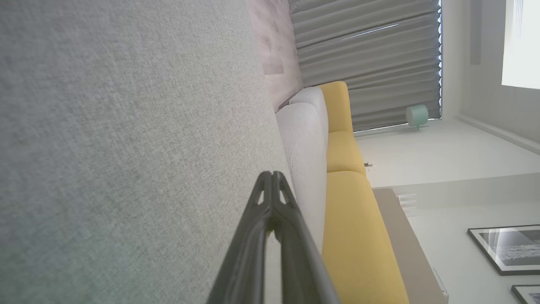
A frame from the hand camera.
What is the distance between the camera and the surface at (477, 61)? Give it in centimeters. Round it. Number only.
254

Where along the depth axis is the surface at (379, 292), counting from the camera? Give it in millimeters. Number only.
766

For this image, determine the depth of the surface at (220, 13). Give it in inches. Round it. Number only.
9

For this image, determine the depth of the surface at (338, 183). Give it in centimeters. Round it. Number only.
156

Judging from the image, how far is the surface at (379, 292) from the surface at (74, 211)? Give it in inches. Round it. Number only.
38

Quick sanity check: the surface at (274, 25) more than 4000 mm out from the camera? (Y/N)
N

